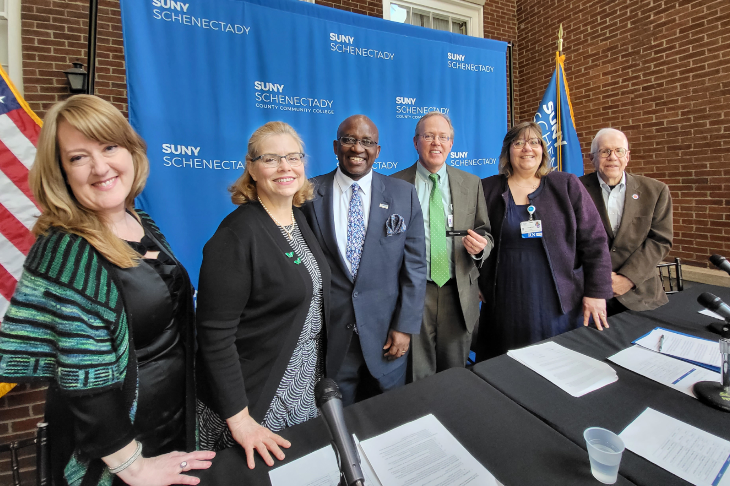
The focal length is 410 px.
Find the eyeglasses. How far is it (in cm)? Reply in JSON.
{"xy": [278, 159], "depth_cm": 103.9}
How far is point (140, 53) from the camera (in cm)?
159.5
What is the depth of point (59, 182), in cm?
79.1
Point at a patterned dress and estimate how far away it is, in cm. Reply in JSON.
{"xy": [296, 369], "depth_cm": 101.9}
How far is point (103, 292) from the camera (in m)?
0.757
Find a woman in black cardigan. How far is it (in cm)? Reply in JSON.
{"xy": [261, 305], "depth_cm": 96.3}
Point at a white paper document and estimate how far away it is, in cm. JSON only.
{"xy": [664, 368], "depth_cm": 103.8}
